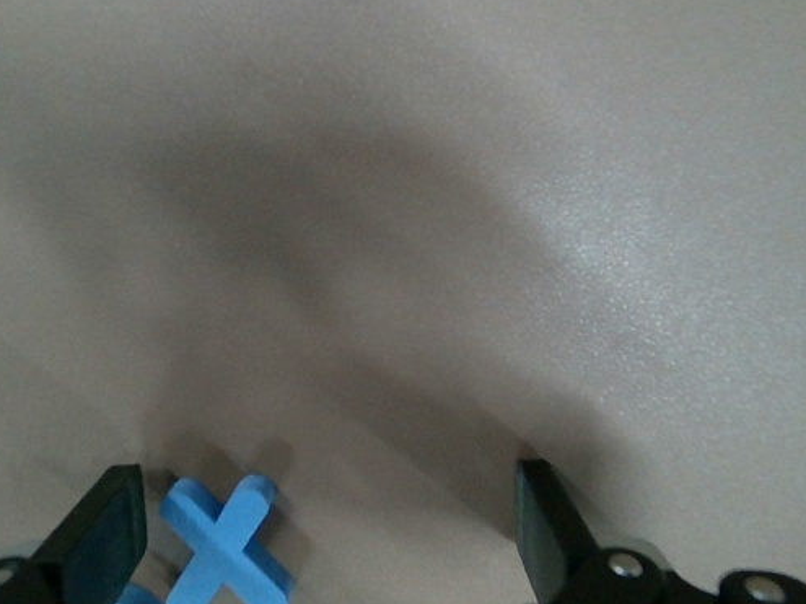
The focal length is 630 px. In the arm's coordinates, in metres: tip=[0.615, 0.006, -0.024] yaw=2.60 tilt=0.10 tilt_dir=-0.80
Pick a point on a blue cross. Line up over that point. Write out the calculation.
Blue cross: pixel (225, 551)
Spot straight below the gripper: (329, 472)
Gap right in the picture ≈ -0.019 m
Gap up in the picture ≈ -0.007 m
Picture right, in the arm's axes = (cos(yaw), sin(yaw)) = (cos(2.60), sin(2.60)) = (-0.857, 0.516)
Picture up, in the arm's axes = (-sin(yaw), cos(yaw)) = (-0.516, -0.857)
Move = gap right × picture right + gap up × picture up = -0.019 × (-0.857, 0.516) + (-0.007) × (-0.516, -0.857) = (0.020, -0.004) m
Goal = tip + move = (0.615, 0.006) + (0.020, -0.004) = (0.635, 0.002) m
Distance to move = √(0.020² + (-0.004)²) = 0.02040 m
Lined up to begin with (within 0.02 m)? 0.02040 ≥ 0.02, so no
